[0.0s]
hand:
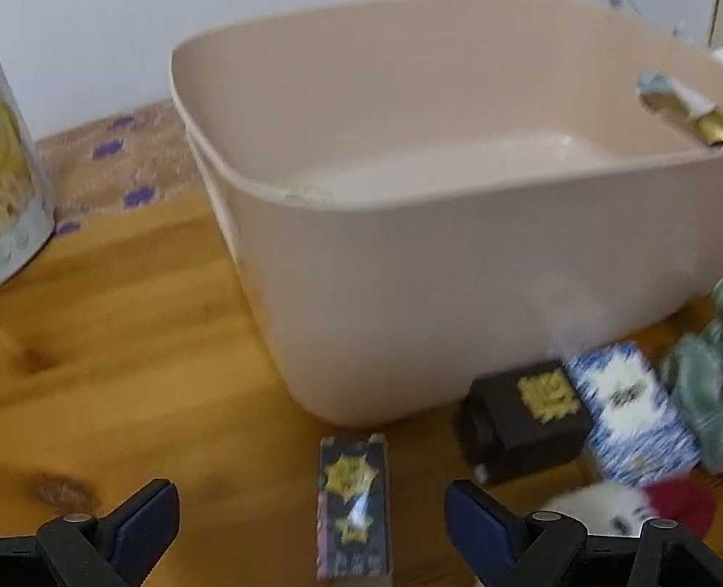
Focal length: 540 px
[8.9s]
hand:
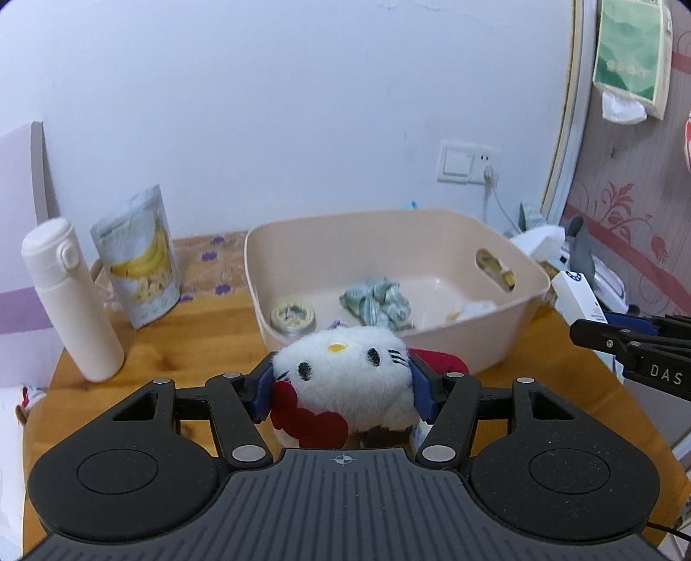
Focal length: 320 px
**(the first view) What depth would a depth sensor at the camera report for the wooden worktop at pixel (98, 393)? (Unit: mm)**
Roughly 231 mm.

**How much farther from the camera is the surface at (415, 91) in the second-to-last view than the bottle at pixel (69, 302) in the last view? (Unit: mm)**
106 mm.

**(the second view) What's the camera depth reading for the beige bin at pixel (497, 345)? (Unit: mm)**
Roughly 296 mm.

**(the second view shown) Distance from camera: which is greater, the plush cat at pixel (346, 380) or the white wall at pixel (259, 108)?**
The white wall.

